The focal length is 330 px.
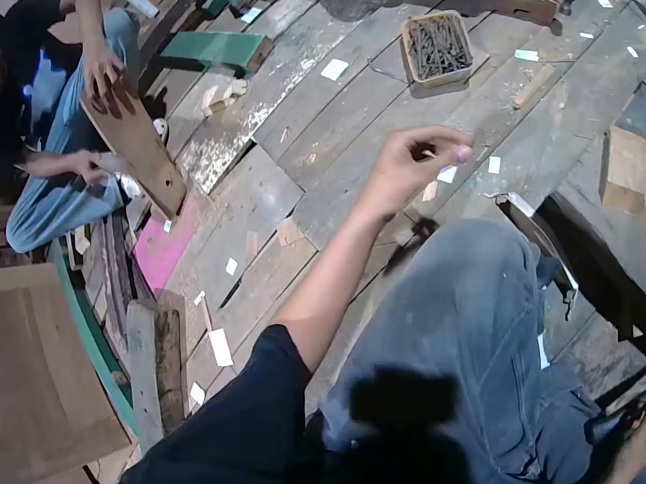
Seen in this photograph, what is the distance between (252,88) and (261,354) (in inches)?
26.30

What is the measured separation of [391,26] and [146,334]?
0.919 meters

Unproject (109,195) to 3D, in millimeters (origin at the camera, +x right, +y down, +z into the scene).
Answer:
(-687, -134, 869)

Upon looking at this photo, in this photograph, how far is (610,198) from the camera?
0.302m

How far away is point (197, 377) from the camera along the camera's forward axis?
740mm

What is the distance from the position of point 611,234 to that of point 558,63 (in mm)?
405

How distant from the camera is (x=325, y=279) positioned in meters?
0.345

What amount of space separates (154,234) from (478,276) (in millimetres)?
869

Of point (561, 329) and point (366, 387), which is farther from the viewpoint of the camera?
point (561, 329)

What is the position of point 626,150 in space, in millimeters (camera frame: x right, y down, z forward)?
(388, -125, 280)

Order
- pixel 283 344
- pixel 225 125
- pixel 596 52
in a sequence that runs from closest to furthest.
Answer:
pixel 283 344, pixel 596 52, pixel 225 125

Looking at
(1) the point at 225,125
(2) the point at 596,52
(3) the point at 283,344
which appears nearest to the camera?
(3) the point at 283,344

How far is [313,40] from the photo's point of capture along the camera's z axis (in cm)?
69.8

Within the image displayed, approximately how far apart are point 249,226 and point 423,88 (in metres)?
0.452

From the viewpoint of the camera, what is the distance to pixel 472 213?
0.512 m

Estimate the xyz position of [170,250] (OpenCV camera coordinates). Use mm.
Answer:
(-416, 23, 823)

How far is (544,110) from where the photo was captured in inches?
18.65

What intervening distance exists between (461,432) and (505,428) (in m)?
0.112

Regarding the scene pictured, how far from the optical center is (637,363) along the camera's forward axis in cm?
35.9

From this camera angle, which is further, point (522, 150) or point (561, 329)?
point (522, 150)

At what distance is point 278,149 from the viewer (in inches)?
27.05

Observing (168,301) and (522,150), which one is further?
(168,301)

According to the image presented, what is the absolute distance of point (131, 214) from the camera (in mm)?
922
